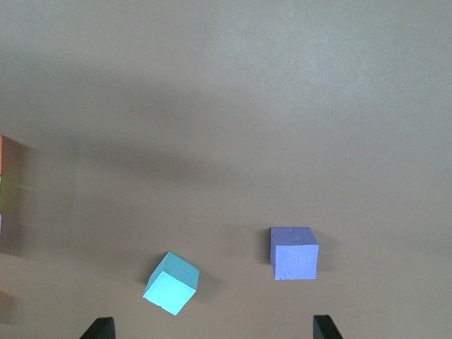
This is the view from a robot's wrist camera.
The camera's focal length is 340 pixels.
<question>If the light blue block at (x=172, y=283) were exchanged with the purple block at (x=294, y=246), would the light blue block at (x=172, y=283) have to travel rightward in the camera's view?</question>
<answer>yes</answer>
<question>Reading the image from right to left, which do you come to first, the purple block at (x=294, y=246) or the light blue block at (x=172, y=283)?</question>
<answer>the purple block</answer>
